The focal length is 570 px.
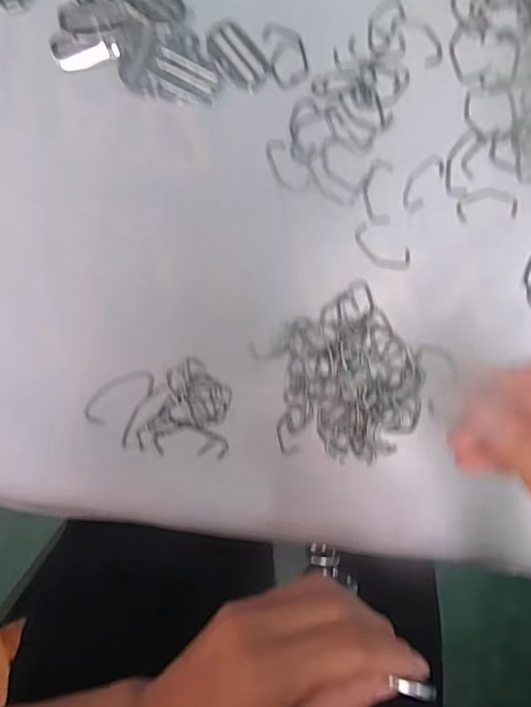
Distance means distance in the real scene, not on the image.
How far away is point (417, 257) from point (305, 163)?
0.303 ft

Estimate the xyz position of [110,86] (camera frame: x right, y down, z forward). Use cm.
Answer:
(-9.8, -16.9, 35.6)

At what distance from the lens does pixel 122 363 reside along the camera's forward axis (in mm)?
349

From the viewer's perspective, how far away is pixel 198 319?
13.97 inches

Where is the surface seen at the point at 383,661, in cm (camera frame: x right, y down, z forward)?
(4.8, 12.7, 24.0)

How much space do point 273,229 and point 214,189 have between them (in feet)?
0.147

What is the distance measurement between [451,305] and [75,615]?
36.2cm

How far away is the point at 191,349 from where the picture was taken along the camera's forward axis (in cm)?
35.2

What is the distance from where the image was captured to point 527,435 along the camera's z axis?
0.783 ft

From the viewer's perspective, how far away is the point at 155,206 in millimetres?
360

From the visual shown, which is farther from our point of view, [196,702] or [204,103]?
[204,103]

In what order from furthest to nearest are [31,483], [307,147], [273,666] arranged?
[307,147] → [31,483] → [273,666]

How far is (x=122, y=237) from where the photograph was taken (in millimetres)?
358

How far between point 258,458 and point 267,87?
0.234 meters

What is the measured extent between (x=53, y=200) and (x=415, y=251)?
9.07 inches

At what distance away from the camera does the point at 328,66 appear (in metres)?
0.370

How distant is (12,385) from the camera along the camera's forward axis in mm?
339

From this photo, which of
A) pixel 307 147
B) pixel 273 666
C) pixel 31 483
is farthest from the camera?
pixel 307 147

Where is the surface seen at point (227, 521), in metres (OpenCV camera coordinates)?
(-0.023, 0.101, 0.342)

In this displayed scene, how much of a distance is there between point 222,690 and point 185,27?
0.367 meters

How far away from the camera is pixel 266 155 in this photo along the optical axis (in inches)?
14.37

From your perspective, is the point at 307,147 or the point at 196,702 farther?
the point at 307,147

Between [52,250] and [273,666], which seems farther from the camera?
[52,250]
